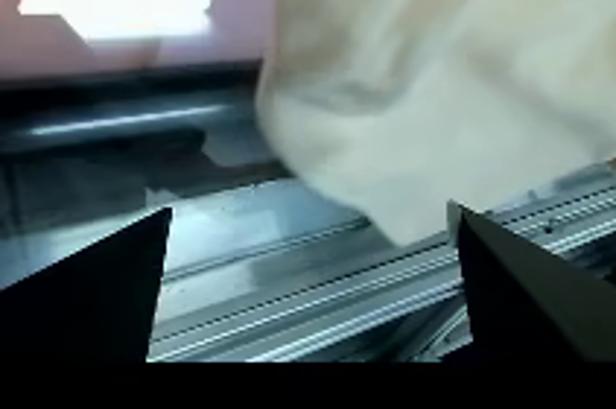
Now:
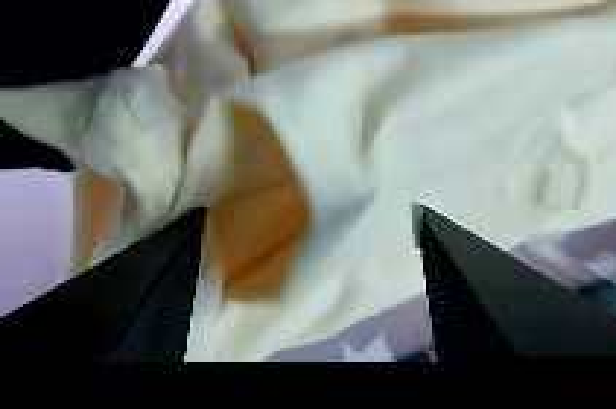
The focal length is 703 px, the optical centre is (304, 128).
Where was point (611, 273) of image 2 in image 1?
out of view
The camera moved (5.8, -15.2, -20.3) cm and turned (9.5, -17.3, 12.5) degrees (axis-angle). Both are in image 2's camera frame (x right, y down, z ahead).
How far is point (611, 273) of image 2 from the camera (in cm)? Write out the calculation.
In image 1: out of view, so can't triangulate
Depth: about 46.0 cm
